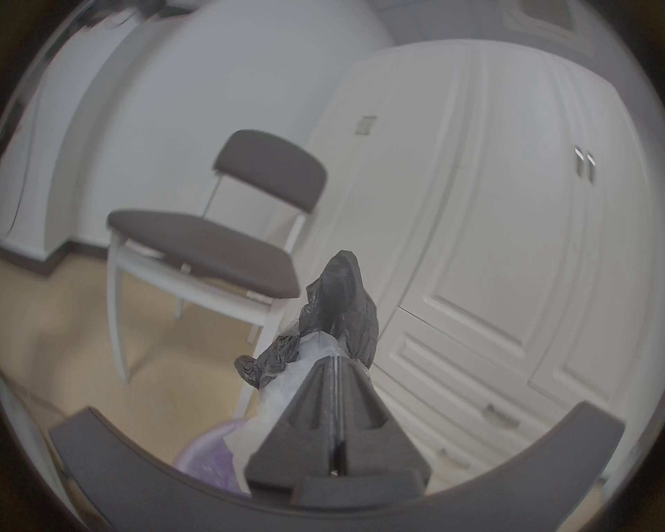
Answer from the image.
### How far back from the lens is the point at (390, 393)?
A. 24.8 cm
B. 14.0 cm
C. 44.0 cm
C. 44.0 cm

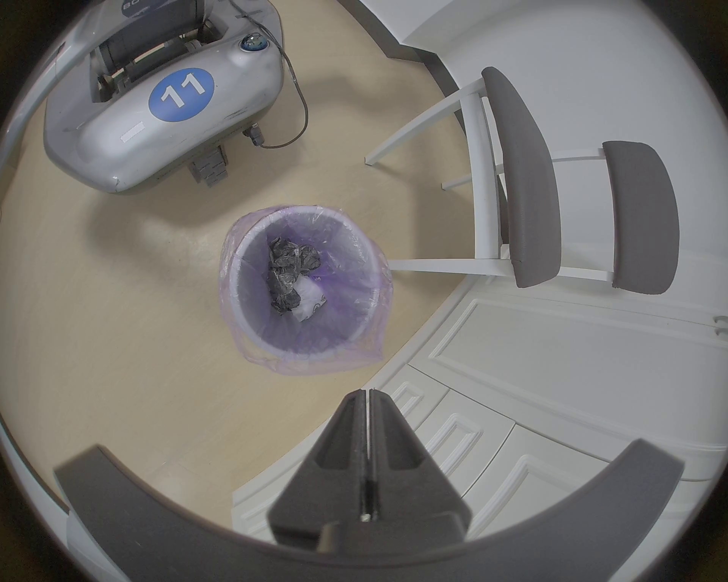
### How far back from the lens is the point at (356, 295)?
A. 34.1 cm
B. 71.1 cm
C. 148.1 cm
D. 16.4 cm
A. 34.1 cm

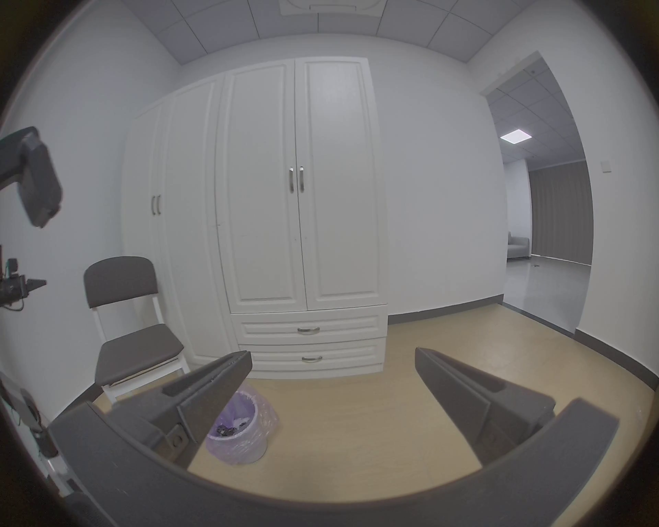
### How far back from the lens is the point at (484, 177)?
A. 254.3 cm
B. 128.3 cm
B. 128.3 cm

